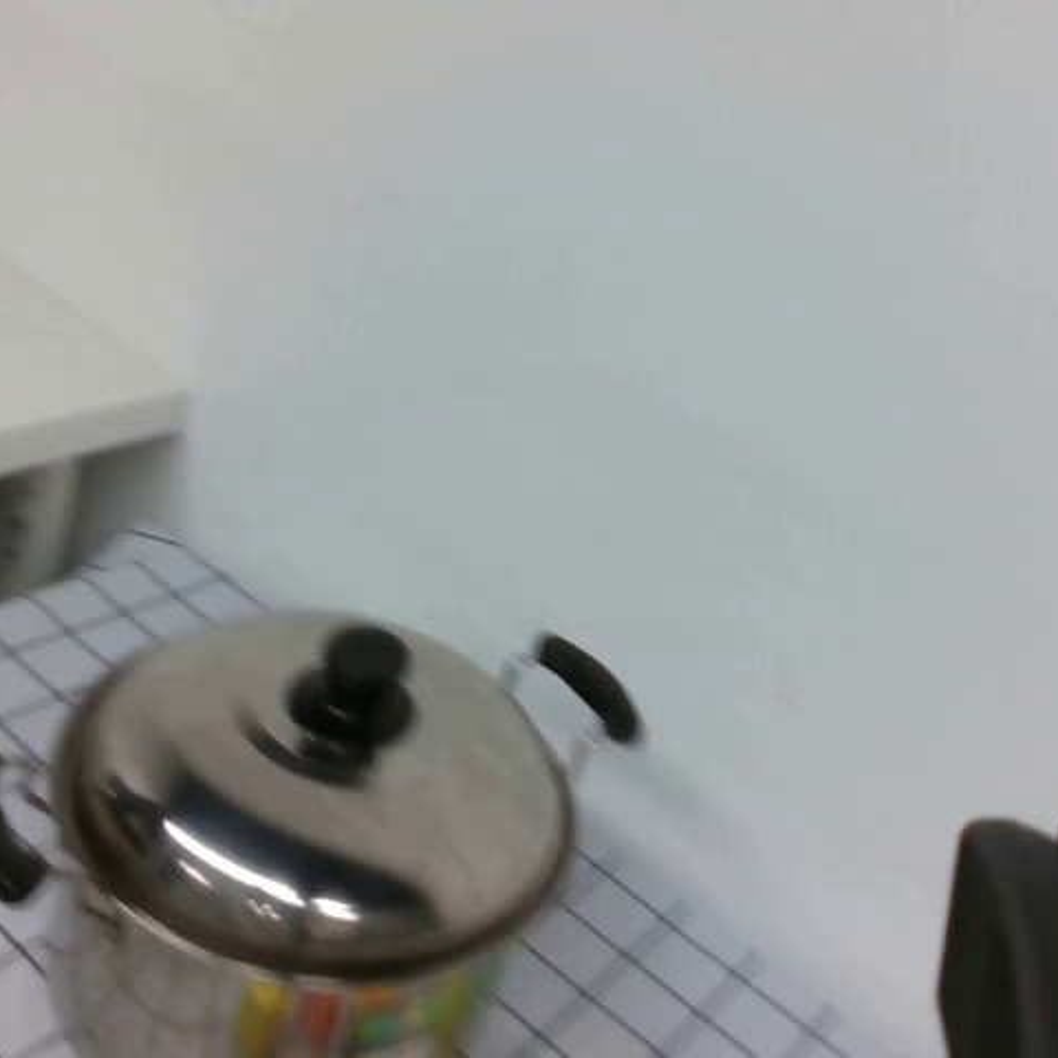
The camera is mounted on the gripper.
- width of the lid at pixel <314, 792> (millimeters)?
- 206 mm
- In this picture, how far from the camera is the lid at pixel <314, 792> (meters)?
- 0.505 m
